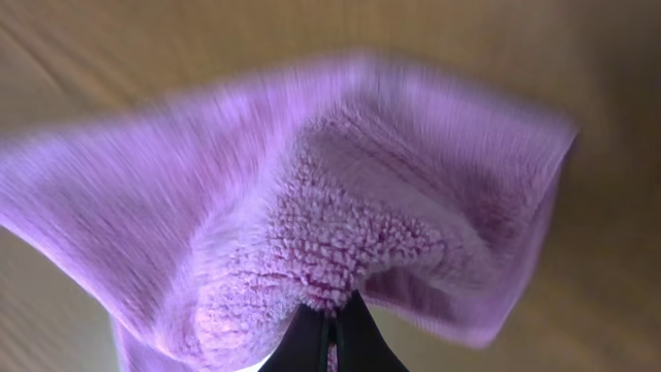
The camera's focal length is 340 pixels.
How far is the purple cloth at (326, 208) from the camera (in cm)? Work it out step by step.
Real span ≈ 32.8 cm
Edges: (23, 238), (555, 187)
Span in pixels = √((555 − 23)² + (238 − 187)²) = 534 px
Depth = focal length × real span / span in pixels = 340 × 32.8 / 534 = 20.9 cm
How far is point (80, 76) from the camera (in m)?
0.229
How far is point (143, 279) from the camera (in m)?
0.205
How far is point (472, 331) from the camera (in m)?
0.168
